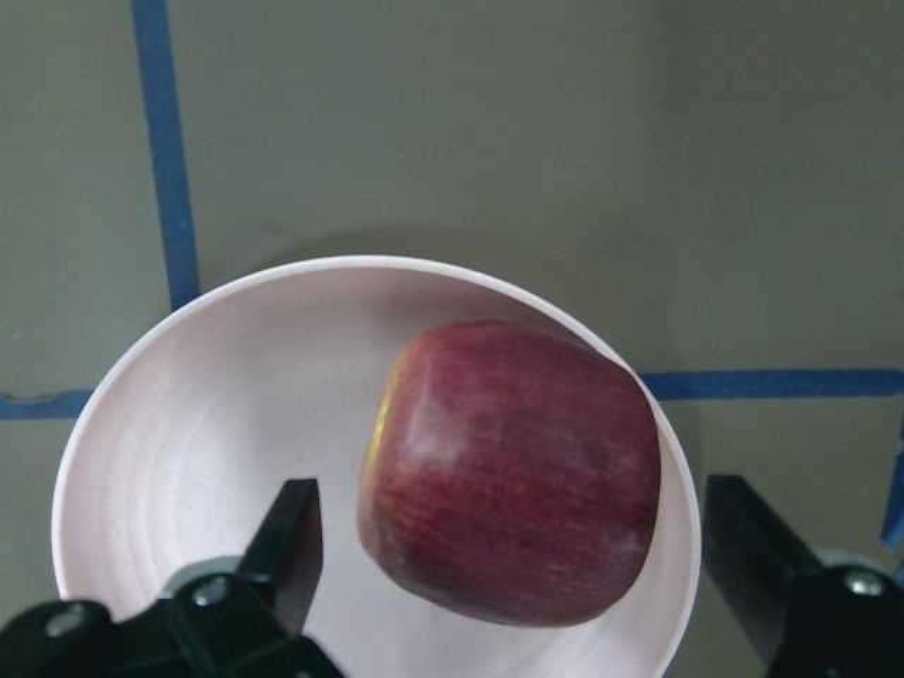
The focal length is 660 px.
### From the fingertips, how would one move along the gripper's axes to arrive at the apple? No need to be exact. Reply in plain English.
Looks like 1 mm to the left, 10 mm up and 17 mm back.

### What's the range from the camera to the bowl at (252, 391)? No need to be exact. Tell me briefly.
About 208 mm from the camera.

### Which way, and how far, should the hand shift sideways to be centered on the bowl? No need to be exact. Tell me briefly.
Should be 79 mm to the left.

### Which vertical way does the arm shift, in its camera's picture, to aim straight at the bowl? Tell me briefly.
Direction: up.

